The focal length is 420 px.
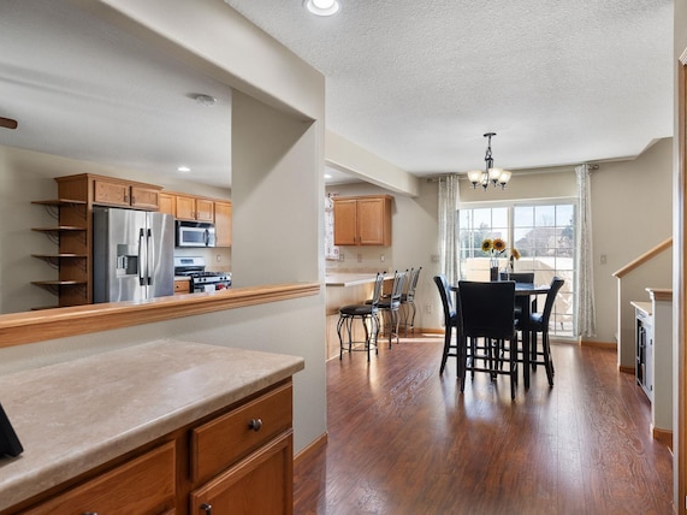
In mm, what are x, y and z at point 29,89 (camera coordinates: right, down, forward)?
(-2164, -1159, 2952)

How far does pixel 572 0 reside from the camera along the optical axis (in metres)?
1.96

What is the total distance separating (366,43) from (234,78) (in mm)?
800

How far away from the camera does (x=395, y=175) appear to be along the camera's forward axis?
5.56m

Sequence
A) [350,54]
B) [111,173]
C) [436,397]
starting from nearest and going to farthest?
[350,54]
[436,397]
[111,173]

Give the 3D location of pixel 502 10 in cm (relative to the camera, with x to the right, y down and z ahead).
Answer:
(79, -123, 203)

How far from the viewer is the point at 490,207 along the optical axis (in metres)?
6.05

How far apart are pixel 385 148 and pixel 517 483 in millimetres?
3505

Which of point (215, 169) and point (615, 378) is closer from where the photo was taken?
point (615, 378)

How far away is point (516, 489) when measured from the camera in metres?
2.09

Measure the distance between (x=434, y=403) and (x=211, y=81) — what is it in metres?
2.89

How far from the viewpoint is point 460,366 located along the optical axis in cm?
370

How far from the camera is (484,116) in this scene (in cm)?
356

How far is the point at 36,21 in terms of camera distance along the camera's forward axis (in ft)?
6.88

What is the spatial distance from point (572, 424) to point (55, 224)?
5589mm

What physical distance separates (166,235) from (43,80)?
2743mm

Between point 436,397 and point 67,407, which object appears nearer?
point 67,407

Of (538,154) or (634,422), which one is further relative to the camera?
(538,154)

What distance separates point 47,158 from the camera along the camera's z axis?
16.0 feet

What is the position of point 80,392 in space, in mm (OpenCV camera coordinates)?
(-670, 345, 1085)

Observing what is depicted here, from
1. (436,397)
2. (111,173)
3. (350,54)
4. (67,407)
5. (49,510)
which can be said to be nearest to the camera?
(49,510)

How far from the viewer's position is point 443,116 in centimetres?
357

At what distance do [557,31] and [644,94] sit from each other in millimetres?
1405
